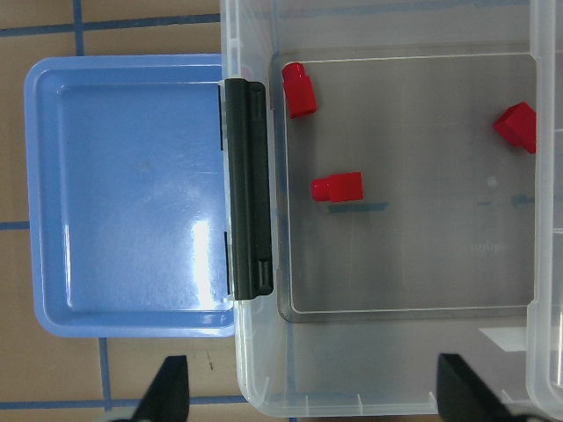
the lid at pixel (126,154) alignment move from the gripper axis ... 8.2 in left / 3.7 in up
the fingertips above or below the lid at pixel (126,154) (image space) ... below
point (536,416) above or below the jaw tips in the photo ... below
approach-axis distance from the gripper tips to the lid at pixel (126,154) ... 14.1 in
